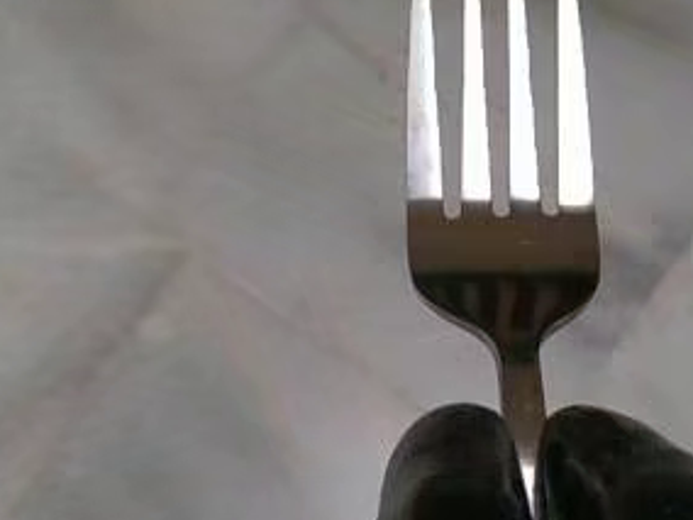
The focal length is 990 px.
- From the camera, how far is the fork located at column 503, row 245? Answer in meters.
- About 0.119 meters.
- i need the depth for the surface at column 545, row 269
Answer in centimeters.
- About 11.7 centimeters.
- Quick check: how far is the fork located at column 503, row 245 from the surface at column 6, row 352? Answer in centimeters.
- About 61.3 centimeters.
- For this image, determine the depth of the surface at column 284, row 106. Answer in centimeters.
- About 72.2 centimeters.
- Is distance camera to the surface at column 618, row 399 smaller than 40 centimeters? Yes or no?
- No.
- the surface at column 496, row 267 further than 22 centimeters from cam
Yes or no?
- No.
